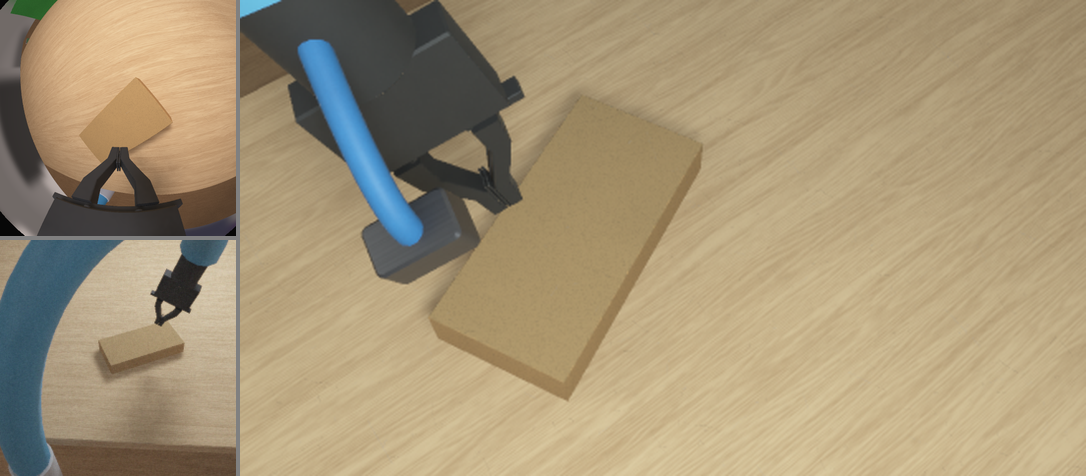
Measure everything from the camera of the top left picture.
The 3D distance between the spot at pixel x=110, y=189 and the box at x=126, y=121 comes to 33.1cm.
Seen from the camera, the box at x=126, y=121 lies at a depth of 18.5cm.
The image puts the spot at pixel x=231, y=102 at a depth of 10.9cm.
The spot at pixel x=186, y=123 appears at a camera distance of 16.8cm.
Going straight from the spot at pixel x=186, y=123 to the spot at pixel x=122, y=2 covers 34.9cm.
